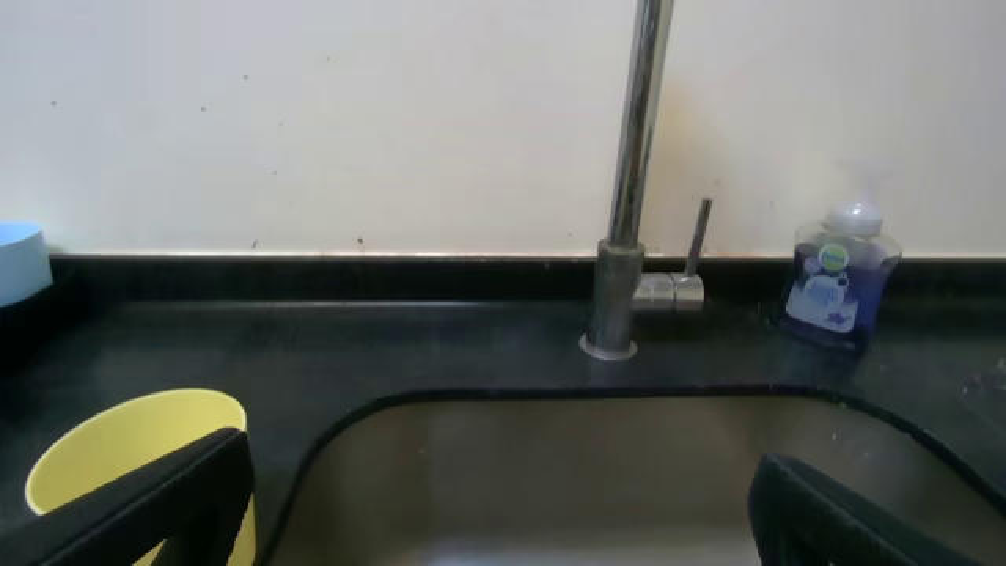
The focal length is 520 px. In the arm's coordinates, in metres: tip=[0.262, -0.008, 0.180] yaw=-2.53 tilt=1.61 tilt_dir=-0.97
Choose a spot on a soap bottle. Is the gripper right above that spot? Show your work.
Soap bottle: pixel (846, 283)
Where the gripper would land: below the image
Offset right in the image ≈ 0.287 m
Offset up in the image ≈ 0.318 m
Image right, in the arm's axes = (cos(yaw), sin(yaw)) = (cos(-2.53), sin(-2.53)) = (-0.819, -0.574)
Image up, in the arm's axes = (-sin(yaw), cos(yaw)) = (0.574, -0.819)
Move = offset right * image right + offset up * image up = 0.287 * (-0.819, -0.574) + 0.318 * (0.574, -0.819) = (-0.053, -0.425) m
Goal = tip + move = (0.262, -0.008) + (-0.053, -0.425) = (0.209, -0.433) m
Distance to move = sqrt((-0.053)^2 + (-0.425)^2) = 0.428 m
Lined up (within 0.02 m)? 0.428 >= 0.02, so no
